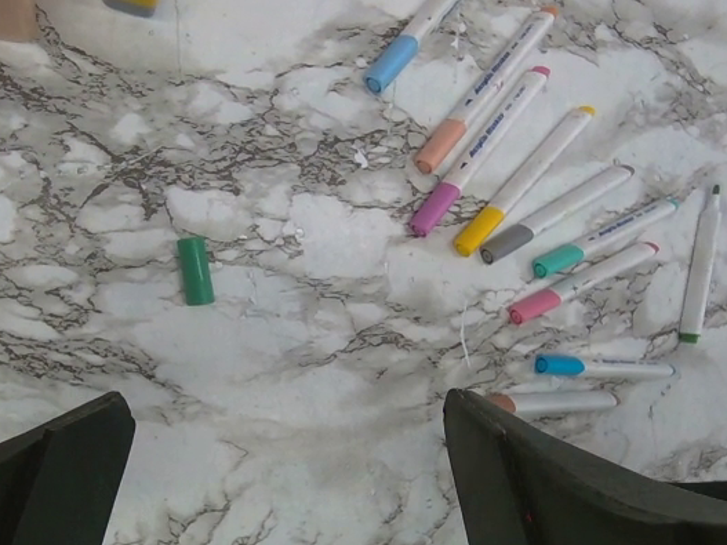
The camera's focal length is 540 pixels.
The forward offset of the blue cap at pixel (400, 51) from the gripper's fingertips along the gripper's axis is 195 mm.
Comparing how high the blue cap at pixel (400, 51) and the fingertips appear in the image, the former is higher.
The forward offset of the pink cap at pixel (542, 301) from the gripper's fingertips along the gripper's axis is 140 mm.
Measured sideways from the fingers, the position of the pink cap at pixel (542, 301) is 146 mm right.
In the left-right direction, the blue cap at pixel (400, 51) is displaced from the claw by 52 mm right.
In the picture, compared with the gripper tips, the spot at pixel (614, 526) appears lower.
